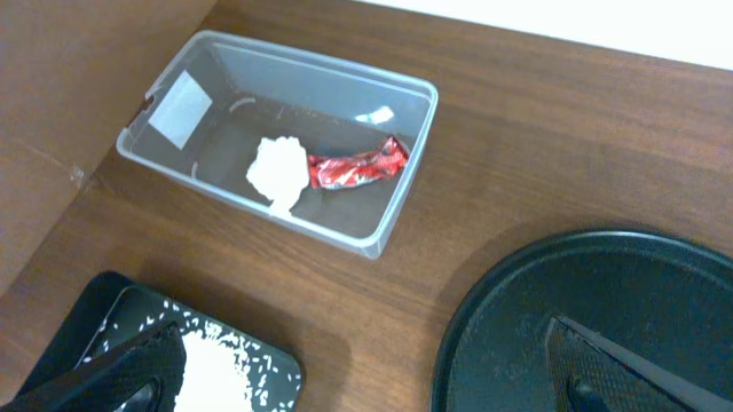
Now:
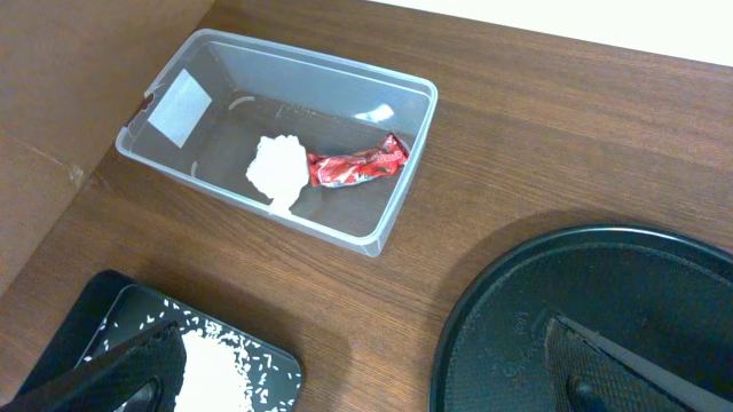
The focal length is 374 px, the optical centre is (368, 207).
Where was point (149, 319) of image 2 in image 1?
[149, 320]
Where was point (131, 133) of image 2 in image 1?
[131, 134]
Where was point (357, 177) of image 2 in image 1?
[358, 179]
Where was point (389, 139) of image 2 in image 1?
[390, 140]
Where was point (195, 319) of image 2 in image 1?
[195, 321]
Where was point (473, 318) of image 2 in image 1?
[474, 320]
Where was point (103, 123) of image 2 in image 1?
[104, 124]
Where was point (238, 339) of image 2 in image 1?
[238, 340]
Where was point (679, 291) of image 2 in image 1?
[680, 293]
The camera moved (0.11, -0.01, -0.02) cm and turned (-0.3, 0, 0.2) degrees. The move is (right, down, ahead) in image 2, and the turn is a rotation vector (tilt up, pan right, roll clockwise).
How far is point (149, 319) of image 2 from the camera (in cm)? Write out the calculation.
Match in image 1: (149, 320)
Lens distortion: small
With the camera's turn undone = (149, 320) rotated by (0.3, 0, -0.2) degrees = (150, 319)
Disparity in x = 150 - 149 = 1 px, too small to triangulate
Depth by eye ≈ 42.2 cm
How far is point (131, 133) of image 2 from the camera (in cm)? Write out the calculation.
Match in image 1: (131, 134)
Lens distortion: small
With the camera's turn undone = (131, 134) rotated by (0.3, 0, -0.2) degrees = (130, 133)
Disparity in x = 130 - 131 = -1 px, too small to triangulate
Depth by eye ≈ 42.5 cm
